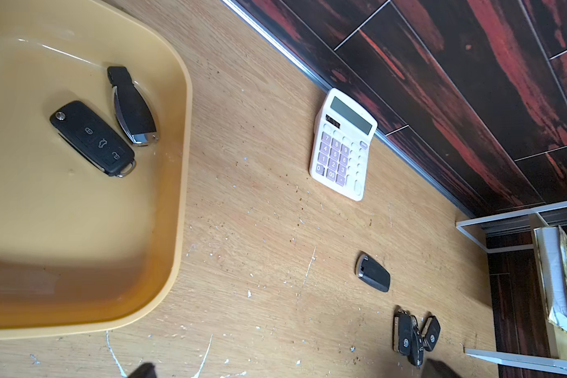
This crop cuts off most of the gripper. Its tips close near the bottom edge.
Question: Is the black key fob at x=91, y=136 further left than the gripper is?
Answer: yep

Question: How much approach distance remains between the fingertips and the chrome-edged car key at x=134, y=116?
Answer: approximately 23.0 cm

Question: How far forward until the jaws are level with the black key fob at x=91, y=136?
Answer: approximately 19.2 cm

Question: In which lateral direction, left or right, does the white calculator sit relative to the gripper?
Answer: right

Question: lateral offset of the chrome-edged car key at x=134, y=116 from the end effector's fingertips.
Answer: left by 15.4 cm

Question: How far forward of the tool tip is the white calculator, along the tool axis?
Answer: approximately 42.7 cm

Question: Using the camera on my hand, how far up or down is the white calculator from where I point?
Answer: up by 0.9 cm

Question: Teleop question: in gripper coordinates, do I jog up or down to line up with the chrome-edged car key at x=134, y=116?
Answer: up

